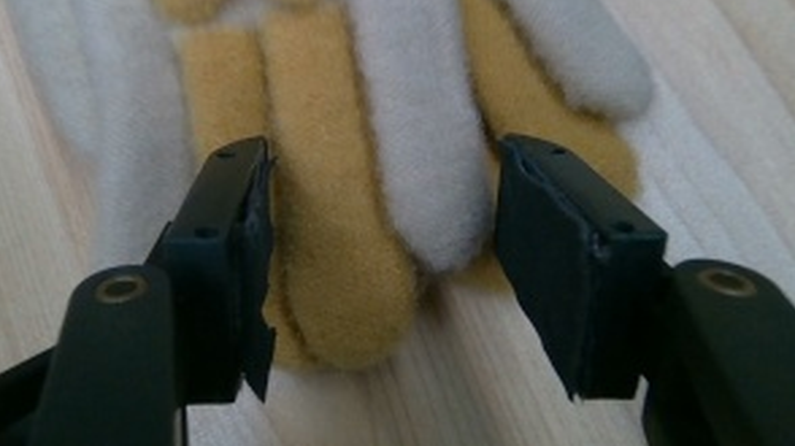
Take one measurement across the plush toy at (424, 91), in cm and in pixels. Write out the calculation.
True span ≈ 13.1 cm
Edge pixels: (44, 91), (650, 91)
Span in pixels = 650 - 44 = 606 px
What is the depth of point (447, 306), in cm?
12.0
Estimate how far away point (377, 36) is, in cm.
10.4
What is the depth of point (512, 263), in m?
0.090
